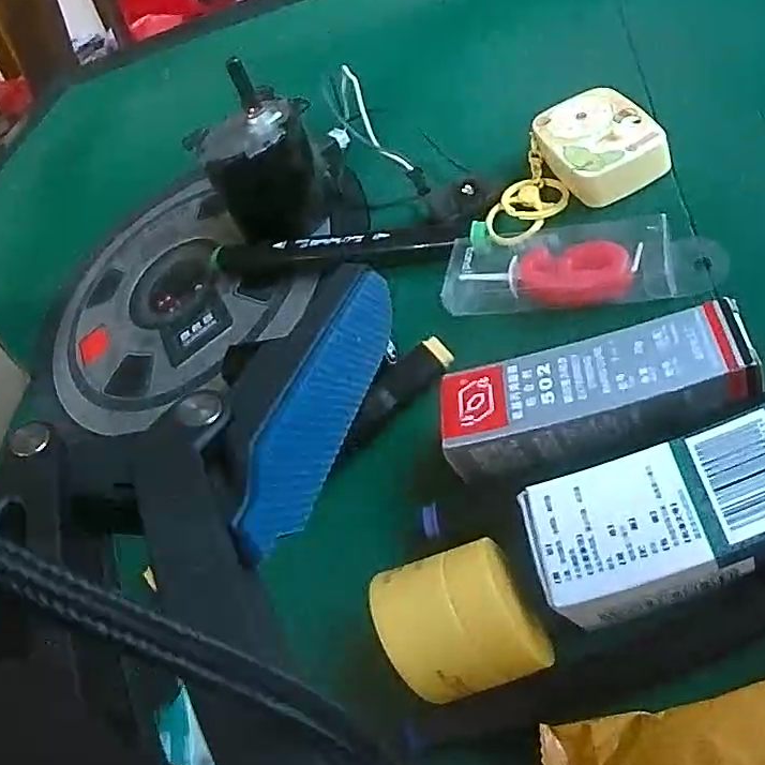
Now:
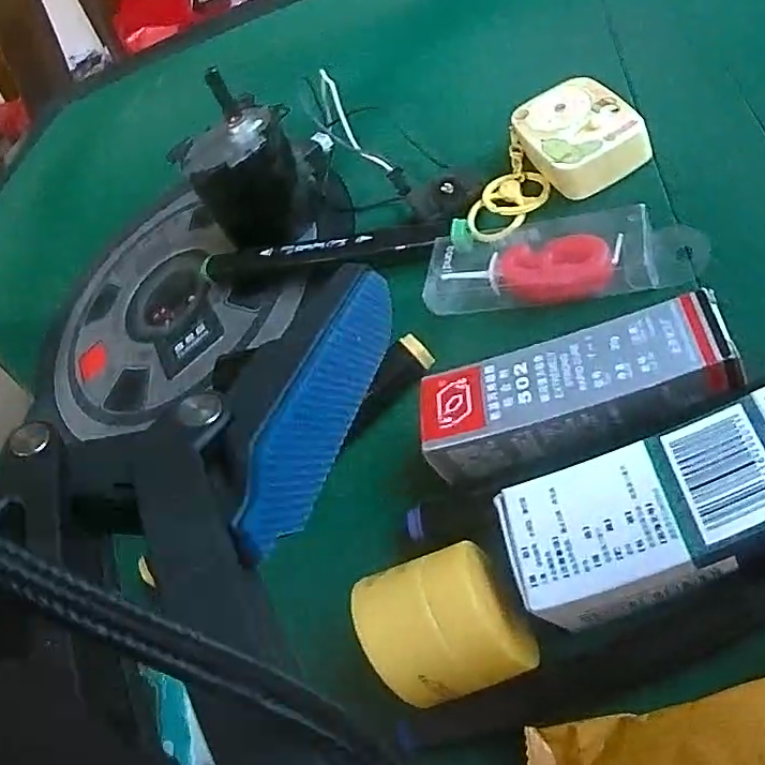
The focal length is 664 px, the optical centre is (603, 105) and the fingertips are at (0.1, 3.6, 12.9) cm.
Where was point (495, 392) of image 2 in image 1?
[518, 392]
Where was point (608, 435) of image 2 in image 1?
[629, 437]
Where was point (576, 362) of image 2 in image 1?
[600, 365]
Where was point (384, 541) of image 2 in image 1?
[394, 539]
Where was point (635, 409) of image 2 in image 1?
[657, 413]
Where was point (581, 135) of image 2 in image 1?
[602, 144]
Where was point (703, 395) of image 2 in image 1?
[722, 401]
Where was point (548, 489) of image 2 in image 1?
[572, 487]
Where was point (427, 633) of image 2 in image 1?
[448, 627]
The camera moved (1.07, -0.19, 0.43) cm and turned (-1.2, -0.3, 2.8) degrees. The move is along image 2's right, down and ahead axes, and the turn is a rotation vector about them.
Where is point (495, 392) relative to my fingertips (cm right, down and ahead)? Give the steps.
Match in image 1: (518, 392)
Lens distortion: noticeable, but triangulation still works here
With the camera's turn undone = (518, 392) rotated by (1.2, 0.3, -2.8) degrees = (536, 379)
Disparity in x = 536 - 495 = 41 px
Pixels from centre = 536 - 603 = -67 px
Depth = (focal length * move right - pixels from centre * move ahead) / disparity = (664 * 1.07 - (-67) * 0.43) / 41 = (710.48 - (-28.81)) / 41 = 739.29 / 41 = 18.0 cm
Right of the camera ≈ -3.2 cm
Down from the camera ≈ 8.4 cm
From the fingertips = (right, down, depth) - fingertips = (-3.2, 8.4, 18.0) - (0.1, 3.6, 12.9) = (-3.3, 4.8, 5.1) cm
Between the fingers? no
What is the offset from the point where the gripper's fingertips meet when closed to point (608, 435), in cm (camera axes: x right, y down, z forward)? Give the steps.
Match in image 1: (629, 437)
Lens distortion: too large to triangulate
Depth by eye ≈ 16.8 cm
Right of the camera ≈ 0.1 cm
Down from the camera ≈ 9.1 cm
From the fingertips = (right, down, depth) - fingertips = (0.1, 9.1, 16.8) - (0.1, 3.6, 12.9) = (0.0, 5.5, 3.9) cm
Between the fingers? no
